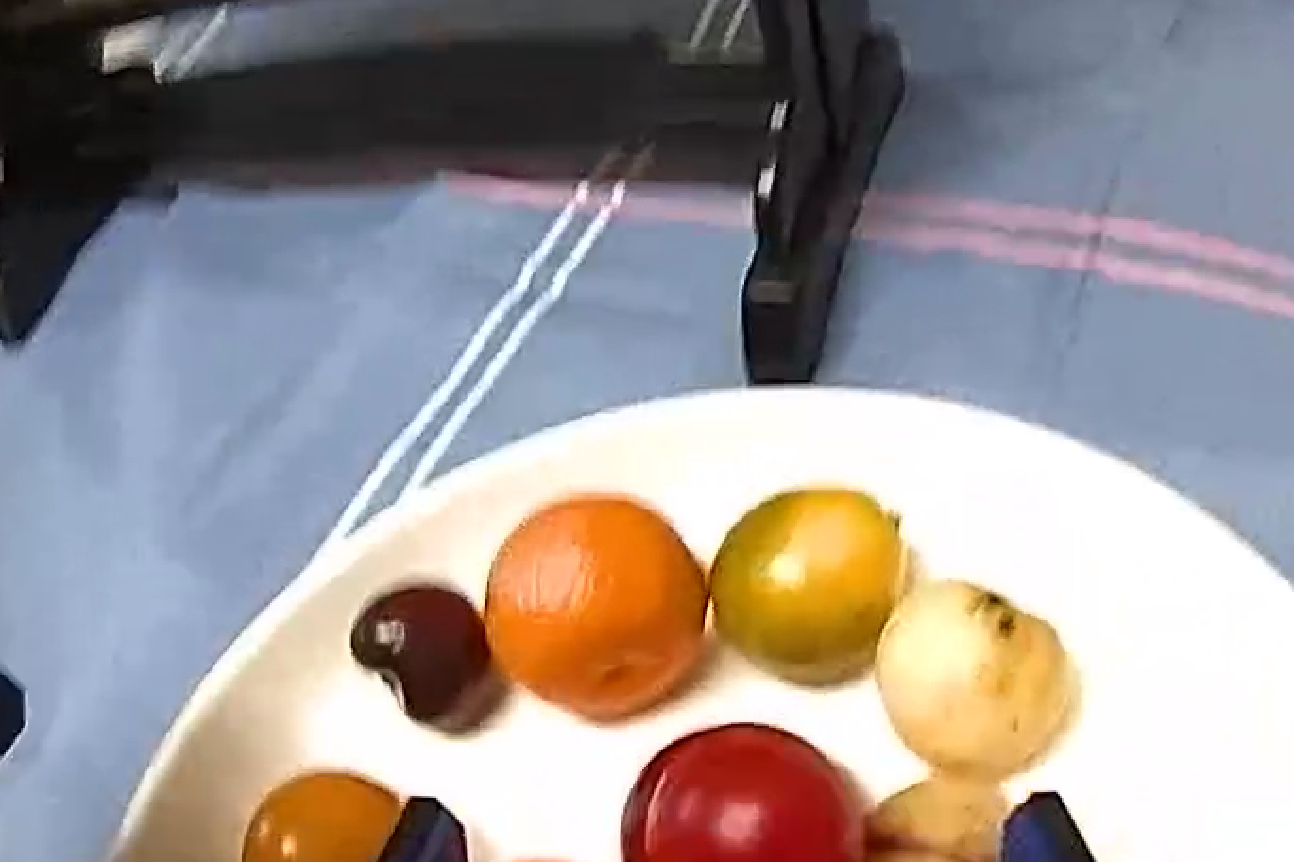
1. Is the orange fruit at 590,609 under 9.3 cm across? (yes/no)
yes
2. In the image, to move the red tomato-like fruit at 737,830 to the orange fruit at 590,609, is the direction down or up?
up
